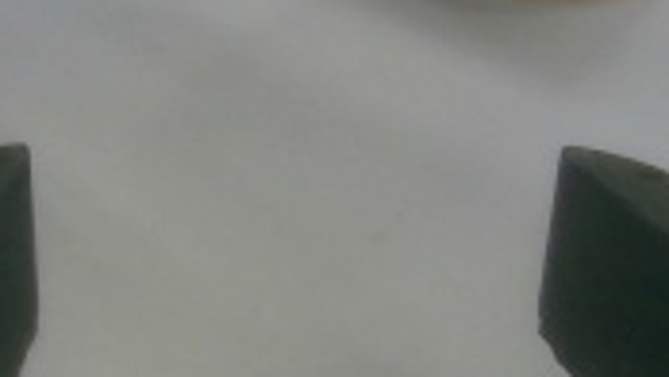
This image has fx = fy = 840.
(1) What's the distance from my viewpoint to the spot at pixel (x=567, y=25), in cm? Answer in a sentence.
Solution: The camera sees the spot at pixel (x=567, y=25) at a depth of 26.5 cm.
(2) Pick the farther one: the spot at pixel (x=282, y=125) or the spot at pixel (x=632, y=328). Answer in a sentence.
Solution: In terms of distance to the camera, between the spot at pixel (x=282, y=125) and the spot at pixel (x=632, y=328) the larger belongs to the spot at pixel (x=282, y=125).
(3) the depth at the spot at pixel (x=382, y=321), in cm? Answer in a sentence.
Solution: The spot at pixel (x=382, y=321) lies at roughly 20.3 cm from the camera.
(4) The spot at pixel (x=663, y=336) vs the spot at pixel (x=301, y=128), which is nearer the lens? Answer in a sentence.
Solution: Of the spot at pixel (x=663, y=336) and the spot at pixel (x=301, y=128), nearest the camera position is the spot at pixel (x=663, y=336).
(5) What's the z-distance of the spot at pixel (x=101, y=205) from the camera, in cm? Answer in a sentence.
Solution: The camera sees the spot at pixel (x=101, y=205) at a depth of 23.6 cm.
